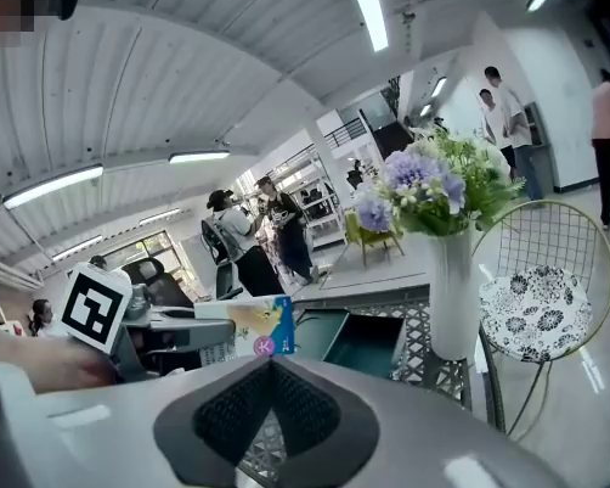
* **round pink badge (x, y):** (265,346)
